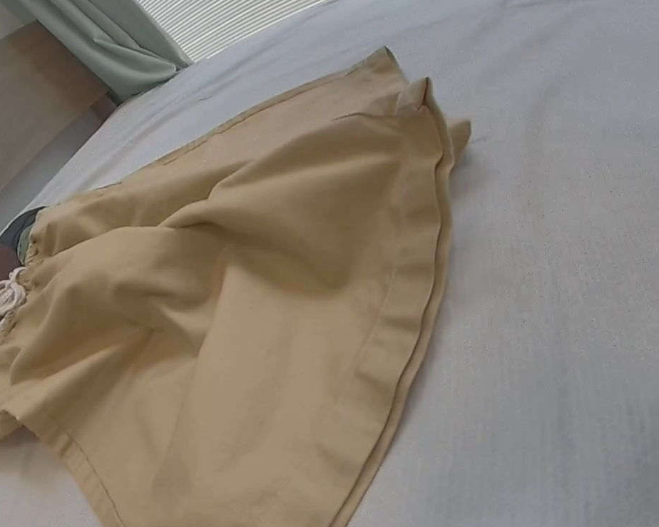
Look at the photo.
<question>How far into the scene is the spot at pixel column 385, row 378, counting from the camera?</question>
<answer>~13.0 cm</answer>
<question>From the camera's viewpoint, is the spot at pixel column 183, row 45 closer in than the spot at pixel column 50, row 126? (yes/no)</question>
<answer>no</answer>
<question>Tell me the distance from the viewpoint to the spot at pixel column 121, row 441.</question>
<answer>~14.7 cm</answer>
